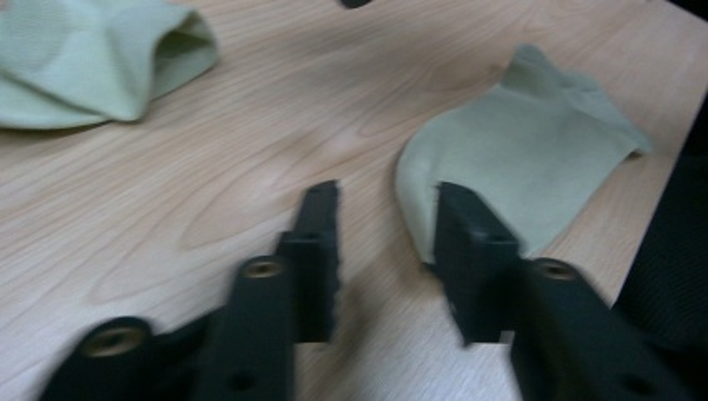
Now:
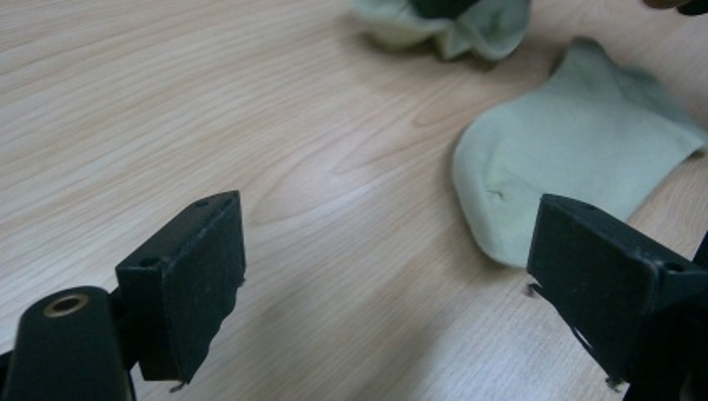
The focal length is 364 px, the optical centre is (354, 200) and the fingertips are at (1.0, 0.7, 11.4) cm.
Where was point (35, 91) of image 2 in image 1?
out of view
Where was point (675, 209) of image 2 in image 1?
[616, 210]
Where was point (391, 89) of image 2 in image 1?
[335, 99]
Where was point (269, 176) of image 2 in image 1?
[203, 195]
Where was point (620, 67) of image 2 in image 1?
[562, 73]
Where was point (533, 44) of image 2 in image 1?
[477, 53]
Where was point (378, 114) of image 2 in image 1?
[321, 125]
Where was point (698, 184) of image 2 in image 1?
[637, 184]
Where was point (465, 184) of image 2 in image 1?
[407, 196]
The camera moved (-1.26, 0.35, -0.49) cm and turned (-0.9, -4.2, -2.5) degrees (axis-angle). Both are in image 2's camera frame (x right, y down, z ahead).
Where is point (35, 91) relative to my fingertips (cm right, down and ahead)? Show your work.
Same point in image 1: out of view, so can't triangulate
Estimated depth ≈ 14.5 cm
Right of the camera = (x - centre x) × depth / focal length = (35 - 354) × 14.5 / 364 = -12.7 cm
Down from the camera = (y - centre y) × depth / focal length = (91 - 200) × 14.5 / 364 = -4.3 cm
Offset = (right, down, depth) - fingertips = (-12.7, -4.3, 14.5) - (1.0, 0.7, 11.4) = (-13.7, -5.0, 3.1) cm
Would closing now pinch that exact spot? no
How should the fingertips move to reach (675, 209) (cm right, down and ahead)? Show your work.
Same point in image 1: (616, 210)
Lens distortion: small
With the camera's turn undone = (616, 210) rotated by (0.9, 4.2, 2.5) degrees = (658, 217)
Disparity in x = 658 - 675 = -17 px
Pixels from centre = 658 - 354 = 304 px
Depth = (focal length × move right - pixels from centre × move ahead) / disparity = (364 × (-1.26) - 304 × (-0.49)) / (-17) = (-458.64 - (-148.96)) / (-17) = -309.68 / (-17) = 18.2 cm
Right of the camera ≈ 16.3 cm
Down from the camera ≈ 0.4 cm
Offset = (right, down, depth) - fingertips = (16.3, 0.4, 18.2) - (1.0, 0.7, 11.4) = (15.3, -0.3, 6.8) cm
Would closing now pinch that exact spot? no
